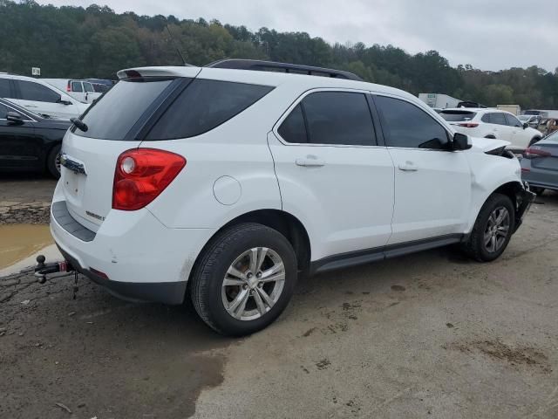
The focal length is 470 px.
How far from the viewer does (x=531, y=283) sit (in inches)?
172

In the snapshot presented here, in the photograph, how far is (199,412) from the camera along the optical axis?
7.94 ft

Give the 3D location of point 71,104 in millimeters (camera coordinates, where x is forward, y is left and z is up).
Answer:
(10969, 4839, 2455)

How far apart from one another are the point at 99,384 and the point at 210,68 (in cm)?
202

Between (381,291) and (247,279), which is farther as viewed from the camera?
(381,291)

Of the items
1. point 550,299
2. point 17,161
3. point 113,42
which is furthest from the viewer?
point 113,42

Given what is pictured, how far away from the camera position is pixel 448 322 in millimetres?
3498

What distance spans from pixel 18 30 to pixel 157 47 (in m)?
73.8

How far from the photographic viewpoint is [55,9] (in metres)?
76.1

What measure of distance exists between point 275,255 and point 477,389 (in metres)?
1.43

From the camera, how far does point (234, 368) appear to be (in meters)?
2.81

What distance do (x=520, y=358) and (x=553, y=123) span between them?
31062 millimetres

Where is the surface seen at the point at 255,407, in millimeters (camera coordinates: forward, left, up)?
(2479, 127, -1043)

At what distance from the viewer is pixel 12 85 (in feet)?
33.9

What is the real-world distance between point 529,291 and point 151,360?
10.8ft

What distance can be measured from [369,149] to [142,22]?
1822 inches

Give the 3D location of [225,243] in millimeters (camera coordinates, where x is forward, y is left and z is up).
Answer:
(2836, 324, -208)

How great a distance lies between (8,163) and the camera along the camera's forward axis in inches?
290

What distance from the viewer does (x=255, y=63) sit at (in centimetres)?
342

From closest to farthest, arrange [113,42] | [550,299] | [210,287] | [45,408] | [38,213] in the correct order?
[45,408] < [210,287] < [550,299] < [38,213] < [113,42]

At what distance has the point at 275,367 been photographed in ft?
9.29

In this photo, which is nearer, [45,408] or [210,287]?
[45,408]

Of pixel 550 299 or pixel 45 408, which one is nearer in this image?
pixel 45 408
